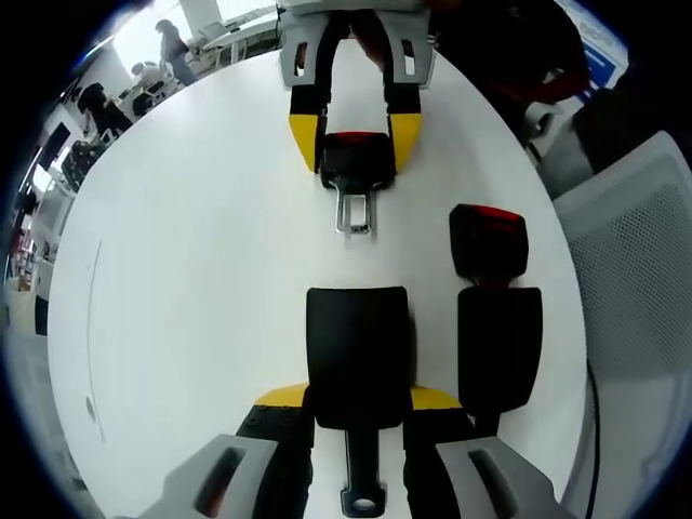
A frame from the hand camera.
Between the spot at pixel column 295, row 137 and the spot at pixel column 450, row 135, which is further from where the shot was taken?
The spot at pixel column 450, row 135.
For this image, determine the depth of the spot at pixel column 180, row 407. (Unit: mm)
~117 millimetres.
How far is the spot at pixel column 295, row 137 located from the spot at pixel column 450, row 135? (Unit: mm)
~143 millimetres.
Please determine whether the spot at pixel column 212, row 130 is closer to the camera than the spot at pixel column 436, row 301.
No.
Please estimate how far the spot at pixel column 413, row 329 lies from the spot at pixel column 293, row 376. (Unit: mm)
~78 millimetres.
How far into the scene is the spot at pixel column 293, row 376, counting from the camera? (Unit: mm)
~126 millimetres.
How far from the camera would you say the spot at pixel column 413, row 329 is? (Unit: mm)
~131 millimetres.
